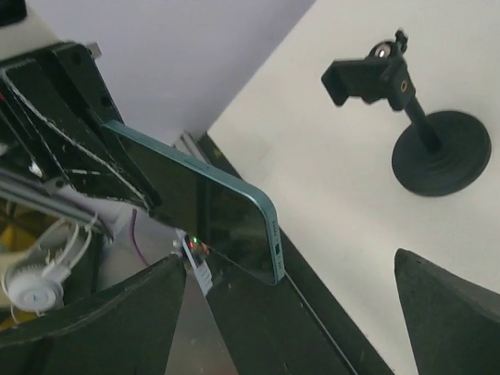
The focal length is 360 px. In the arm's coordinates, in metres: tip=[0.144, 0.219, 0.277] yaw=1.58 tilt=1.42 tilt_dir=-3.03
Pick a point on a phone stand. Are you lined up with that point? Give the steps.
Phone stand: at (443, 151)
Where the gripper would land if lowered vertically: (453, 347)
Error right in the image ≈ 0.037 m (as if seen from straight overhead; perspective puts the point's pixel left of the landing spot)
Error up in the image ≈ 0.208 m
Image right, in the arm's axes = (cos(yaw), sin(yaw)) = (cos(1.58), sin(1.58)) = (-0.009, 1.000)
Image up, in the arm's axes = (-sin(yaw), cos(yaw)) = (-1.000, -0.009)
Move = error right × image right + error up × image up = 0.037 × (-0.009, 1.000) + 0.208 × (-1.000, -0.009) = (-0.208, 0.035) m
New position = tip + move = (0.144, 0.219) + (-0.208, 0.035) = (-0.064, 0.254) m
Length of the move = √((-0.208)² + 0.035²) = 0.211 m
Lined up (within 0.02 m)? 0.211 ≥ 0.02, so no
